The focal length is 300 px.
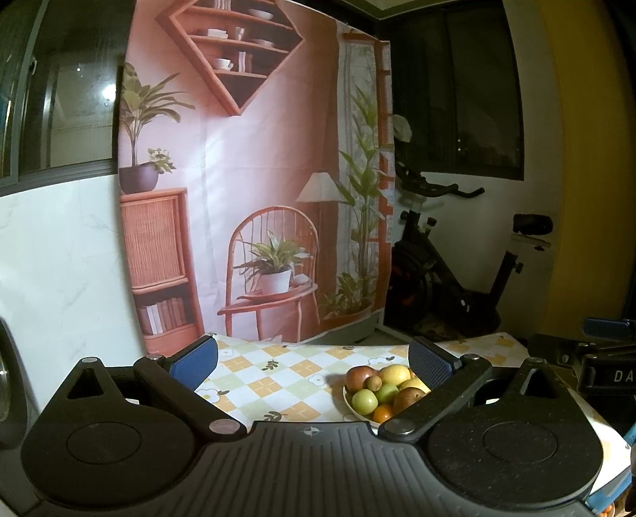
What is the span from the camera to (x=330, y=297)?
138.1 centimetres

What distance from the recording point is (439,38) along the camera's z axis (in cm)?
145.0

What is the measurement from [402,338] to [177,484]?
1.728 meters

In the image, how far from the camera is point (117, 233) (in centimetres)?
98.2

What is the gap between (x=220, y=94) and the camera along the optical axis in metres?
0.831

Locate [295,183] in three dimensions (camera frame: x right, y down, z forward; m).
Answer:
(-0.061, -0.328, 1.114)

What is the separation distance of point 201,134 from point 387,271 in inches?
45.86

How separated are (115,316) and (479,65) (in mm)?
2387

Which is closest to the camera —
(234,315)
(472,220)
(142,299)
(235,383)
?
(235,383)

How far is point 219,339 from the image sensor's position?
2.556 ft

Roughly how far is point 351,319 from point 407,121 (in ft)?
4.636

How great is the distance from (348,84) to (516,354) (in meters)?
1.247

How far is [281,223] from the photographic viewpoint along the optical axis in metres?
1.116

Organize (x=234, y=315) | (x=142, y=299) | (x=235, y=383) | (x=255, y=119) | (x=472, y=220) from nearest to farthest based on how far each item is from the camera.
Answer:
(x=235, y=383), (x=142, y=299), (x=255, y=119), (x=234, y=315), (x=472, y=220)

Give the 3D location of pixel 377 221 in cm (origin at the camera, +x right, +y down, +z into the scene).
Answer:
(32.8, -23.9, 146.2)

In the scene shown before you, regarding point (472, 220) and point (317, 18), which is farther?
point (472, 220)

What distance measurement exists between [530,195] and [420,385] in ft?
4.383

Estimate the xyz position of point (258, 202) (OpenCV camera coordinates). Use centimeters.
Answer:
(-19.0, -23.8, 102.9)

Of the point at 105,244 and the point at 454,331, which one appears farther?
the point at 454,331

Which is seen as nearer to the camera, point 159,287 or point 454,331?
point 159,287

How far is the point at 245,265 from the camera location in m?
1.054

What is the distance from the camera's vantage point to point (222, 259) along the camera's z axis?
99.1 cm

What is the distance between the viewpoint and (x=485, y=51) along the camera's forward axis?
4.021 ft
